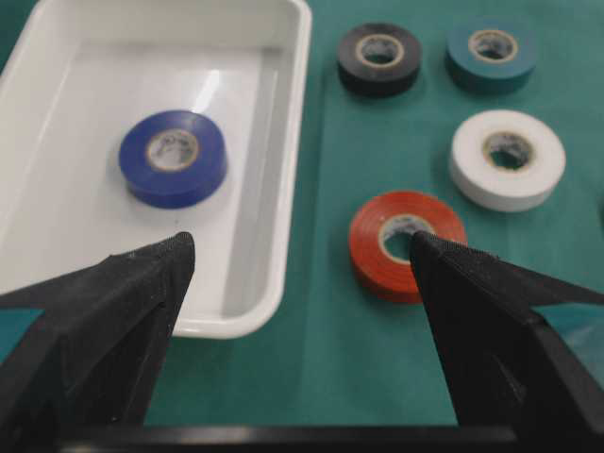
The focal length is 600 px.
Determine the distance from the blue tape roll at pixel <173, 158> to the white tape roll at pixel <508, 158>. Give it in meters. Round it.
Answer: 0.24 meters
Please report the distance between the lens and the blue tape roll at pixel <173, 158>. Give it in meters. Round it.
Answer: 0.44 meters
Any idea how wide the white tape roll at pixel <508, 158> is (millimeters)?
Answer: 77 millimeters
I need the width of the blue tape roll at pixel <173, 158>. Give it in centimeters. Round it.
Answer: 7 centimeters
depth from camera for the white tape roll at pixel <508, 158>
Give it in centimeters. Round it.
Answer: 43 centimeters
